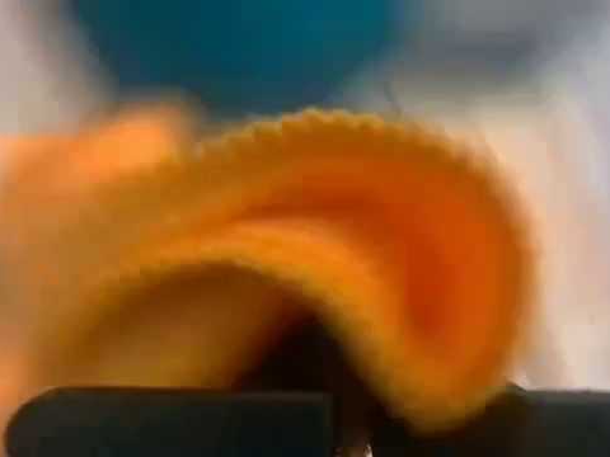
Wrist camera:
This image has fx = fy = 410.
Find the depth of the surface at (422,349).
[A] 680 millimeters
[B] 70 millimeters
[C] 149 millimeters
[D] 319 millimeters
[B]
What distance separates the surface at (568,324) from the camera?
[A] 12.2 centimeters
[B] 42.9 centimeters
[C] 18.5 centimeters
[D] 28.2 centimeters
[D]
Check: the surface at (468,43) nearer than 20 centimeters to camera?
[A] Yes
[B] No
[B]
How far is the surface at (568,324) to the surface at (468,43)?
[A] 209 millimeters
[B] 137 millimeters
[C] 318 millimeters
[A]
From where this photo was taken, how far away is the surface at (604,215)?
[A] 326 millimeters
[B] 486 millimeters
[A]
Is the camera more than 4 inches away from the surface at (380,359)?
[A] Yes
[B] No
[B]
